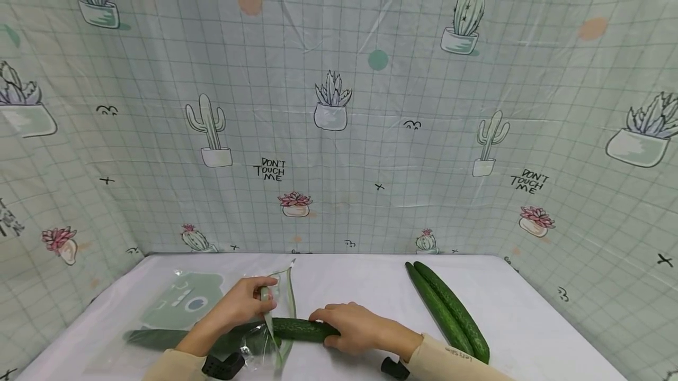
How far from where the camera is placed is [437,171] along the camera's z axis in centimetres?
60.8

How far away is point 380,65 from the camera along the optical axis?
19.25 inches

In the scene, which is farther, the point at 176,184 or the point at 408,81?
the point at 176,184

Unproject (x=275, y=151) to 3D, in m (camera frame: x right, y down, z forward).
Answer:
(-0.130, -0.096, 0.559)

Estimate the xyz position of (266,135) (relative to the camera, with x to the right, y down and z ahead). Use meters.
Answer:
(-0.143, -0.130, 0.538)

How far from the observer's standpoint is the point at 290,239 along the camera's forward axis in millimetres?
696

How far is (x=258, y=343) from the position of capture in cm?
44.0

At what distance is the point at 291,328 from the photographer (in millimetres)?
477

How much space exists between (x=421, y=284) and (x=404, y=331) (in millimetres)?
222

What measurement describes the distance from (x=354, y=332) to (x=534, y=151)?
0.57 meters

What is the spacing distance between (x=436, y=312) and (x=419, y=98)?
49.2cm

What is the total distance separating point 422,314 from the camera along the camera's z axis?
55.9 centimetres

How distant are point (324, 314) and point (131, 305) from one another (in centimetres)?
39.4

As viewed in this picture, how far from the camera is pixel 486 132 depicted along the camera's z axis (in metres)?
0.57

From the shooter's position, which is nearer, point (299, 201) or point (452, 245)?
point (299, 201)

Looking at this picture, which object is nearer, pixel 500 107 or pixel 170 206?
pixel 500 107

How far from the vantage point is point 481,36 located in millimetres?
469

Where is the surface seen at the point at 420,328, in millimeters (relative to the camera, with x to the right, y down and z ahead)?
(170, 308, 519)

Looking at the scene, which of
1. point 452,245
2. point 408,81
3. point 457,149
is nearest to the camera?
point 408,81

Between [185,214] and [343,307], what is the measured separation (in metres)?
0.44

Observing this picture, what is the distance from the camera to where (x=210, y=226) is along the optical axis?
64.8cm

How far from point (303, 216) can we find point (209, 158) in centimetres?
26.3

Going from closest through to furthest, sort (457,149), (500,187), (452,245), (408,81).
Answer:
(408,81) → (457,149) → (500,187) → (452,245)
